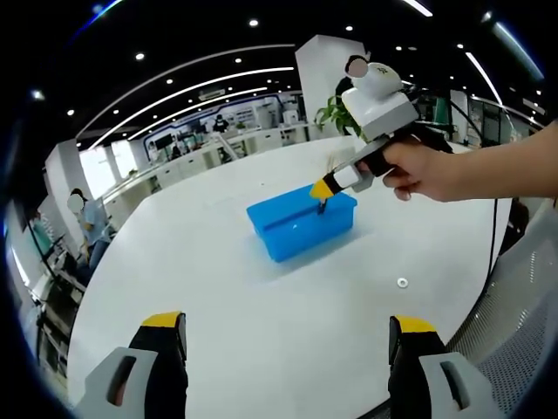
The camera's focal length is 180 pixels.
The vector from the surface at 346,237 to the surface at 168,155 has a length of five hundred seventy-two centimetres.
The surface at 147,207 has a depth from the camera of seventy centimetres.
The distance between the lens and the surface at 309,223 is twenty-seven centimetres.
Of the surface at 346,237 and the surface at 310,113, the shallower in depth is the surface at 346,237.
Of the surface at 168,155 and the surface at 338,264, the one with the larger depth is the surface at 168,155.
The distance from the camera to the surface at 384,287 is twenty-one centimetres.
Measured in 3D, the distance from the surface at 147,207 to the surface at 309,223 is eighty-four centimetres.
